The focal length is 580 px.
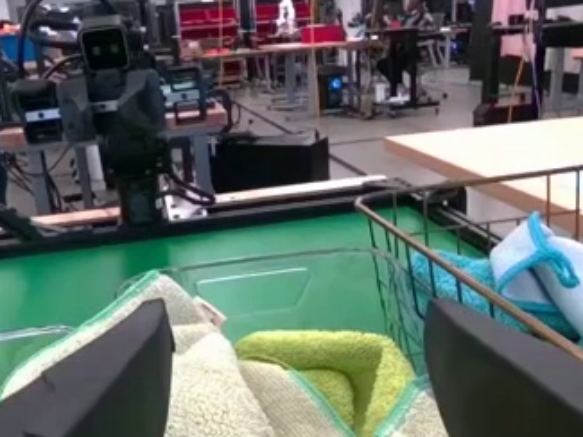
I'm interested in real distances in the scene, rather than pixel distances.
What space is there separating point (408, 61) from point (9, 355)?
527.5 centimetres

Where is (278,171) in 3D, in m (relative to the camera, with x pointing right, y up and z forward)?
(-0.064, 0.212, 2.642)

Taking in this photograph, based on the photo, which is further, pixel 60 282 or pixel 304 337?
pixel 60 282

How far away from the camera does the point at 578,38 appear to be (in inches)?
152.58

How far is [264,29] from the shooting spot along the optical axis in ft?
16.945

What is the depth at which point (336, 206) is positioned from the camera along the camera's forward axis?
0.833 meters

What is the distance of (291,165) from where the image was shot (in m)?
2.645

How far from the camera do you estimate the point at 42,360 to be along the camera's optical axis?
0.231 m

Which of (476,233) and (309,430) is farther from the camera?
(476,233)

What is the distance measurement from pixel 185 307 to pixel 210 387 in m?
0.120

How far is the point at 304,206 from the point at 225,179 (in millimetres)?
1818

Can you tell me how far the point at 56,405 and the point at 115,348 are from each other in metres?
0.017

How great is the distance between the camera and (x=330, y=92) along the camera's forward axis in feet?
17.065

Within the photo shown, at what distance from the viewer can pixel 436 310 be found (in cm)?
10.3

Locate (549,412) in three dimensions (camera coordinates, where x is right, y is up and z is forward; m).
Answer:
(0.031, -0.023, 0.072)

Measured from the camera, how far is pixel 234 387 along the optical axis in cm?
20.1

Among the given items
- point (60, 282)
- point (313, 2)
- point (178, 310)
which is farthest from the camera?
point (313, 2)

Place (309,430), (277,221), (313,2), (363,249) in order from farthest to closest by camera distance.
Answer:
(313,2) → (277,221) → (363,249) → (309,430)

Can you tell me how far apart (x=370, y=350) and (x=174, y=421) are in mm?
166

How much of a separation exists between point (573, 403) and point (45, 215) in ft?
2.976

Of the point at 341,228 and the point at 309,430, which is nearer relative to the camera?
the point at 309,430

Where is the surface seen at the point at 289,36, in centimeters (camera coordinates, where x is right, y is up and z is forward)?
(-3.0, 158.7, 515.8)

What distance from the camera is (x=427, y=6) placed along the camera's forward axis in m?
5.405
